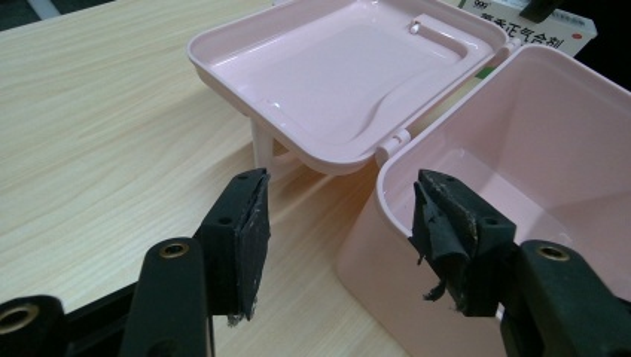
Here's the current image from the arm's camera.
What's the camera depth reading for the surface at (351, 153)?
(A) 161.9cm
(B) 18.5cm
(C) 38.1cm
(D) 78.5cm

B

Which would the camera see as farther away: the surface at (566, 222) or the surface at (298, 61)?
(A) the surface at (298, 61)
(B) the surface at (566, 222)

B

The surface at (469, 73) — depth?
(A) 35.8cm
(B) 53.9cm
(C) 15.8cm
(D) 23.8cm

D

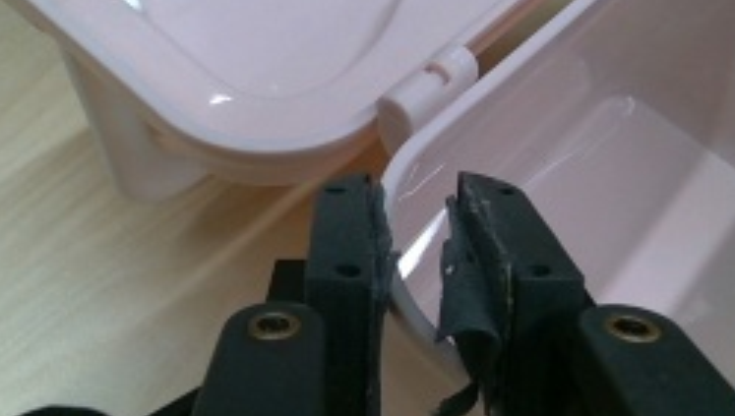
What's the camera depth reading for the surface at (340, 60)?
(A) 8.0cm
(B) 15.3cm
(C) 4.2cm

B

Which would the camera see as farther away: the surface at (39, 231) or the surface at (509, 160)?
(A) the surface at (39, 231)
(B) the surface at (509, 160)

B

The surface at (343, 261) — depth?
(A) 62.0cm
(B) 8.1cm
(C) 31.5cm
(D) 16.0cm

B

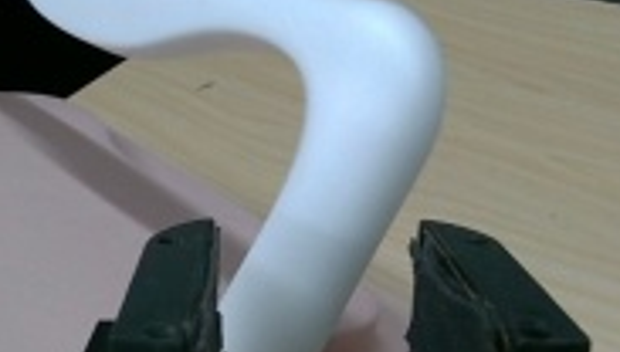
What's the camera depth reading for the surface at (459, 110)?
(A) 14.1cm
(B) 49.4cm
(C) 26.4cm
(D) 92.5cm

B

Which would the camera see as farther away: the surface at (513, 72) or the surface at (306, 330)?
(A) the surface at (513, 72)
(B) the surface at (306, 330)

A

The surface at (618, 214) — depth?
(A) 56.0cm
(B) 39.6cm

B

